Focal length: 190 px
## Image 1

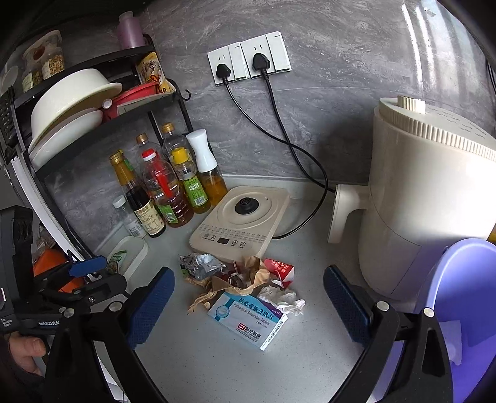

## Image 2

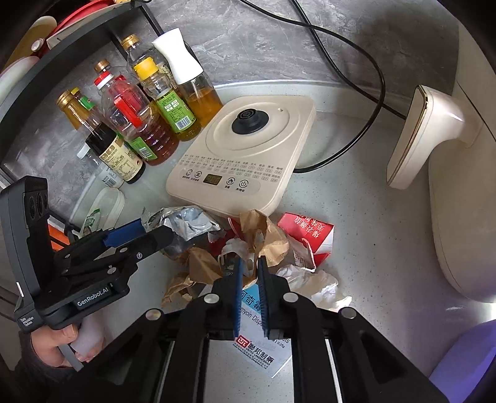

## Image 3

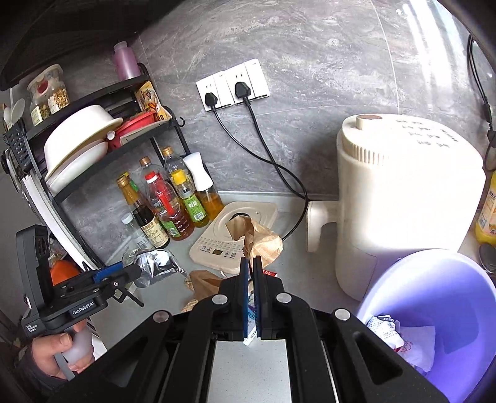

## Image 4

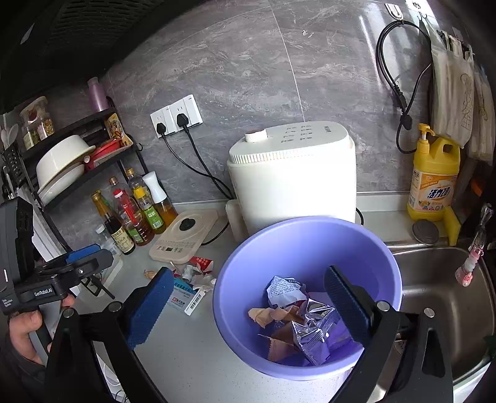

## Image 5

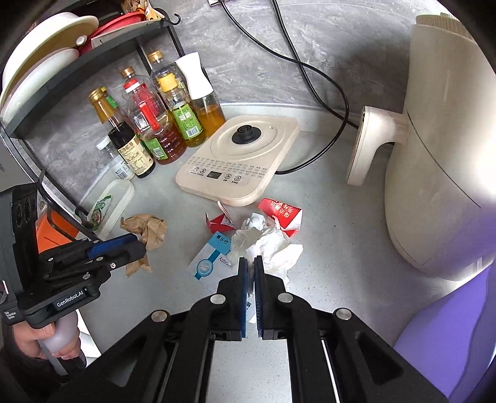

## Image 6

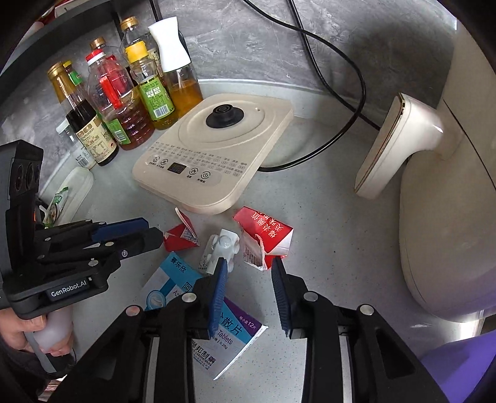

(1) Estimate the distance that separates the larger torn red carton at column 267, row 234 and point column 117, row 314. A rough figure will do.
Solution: ~8 in.
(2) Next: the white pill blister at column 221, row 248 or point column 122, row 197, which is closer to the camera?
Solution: The white pill blister at column 221, row 248.
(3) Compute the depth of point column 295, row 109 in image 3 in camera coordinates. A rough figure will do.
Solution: ~13 in.
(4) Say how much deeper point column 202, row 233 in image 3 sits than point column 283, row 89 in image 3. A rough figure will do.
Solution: ~9 in.
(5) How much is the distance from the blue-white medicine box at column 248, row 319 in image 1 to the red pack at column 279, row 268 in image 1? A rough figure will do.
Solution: ~4 in.
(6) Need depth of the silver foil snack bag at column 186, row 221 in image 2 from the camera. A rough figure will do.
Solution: ~7 in.
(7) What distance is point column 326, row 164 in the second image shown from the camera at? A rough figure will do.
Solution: ~8 in.
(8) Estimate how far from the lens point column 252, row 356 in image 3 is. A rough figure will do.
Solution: ~10 in.
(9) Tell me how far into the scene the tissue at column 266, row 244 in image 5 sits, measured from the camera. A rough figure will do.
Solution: ~6 in.
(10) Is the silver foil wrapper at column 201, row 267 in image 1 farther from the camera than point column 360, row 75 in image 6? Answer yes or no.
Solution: Yes.
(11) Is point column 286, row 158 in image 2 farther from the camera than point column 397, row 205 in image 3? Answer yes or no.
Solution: Yes.
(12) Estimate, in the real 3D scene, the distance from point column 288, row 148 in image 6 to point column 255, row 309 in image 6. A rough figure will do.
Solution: ~8 in.
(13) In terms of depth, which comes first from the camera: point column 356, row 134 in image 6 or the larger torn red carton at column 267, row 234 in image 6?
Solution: The larger torn red carton at column 267, row 234 in image 6.
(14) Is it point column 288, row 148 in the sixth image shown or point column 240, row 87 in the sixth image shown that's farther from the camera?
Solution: Point column 240, row 87 in the sixth image shown.
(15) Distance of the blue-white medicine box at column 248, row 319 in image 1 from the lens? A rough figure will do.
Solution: ~10 in.
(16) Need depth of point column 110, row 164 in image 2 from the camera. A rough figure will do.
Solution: ~11 in.
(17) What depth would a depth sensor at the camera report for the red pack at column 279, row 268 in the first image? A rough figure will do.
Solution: ~12 in.
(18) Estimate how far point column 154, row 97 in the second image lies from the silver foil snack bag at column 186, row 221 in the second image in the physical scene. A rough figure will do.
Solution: ~10 in.
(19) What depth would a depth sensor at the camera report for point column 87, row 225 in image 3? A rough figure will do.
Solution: ~17 in.
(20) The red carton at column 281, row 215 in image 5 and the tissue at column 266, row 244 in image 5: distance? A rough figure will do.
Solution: ~4 in.
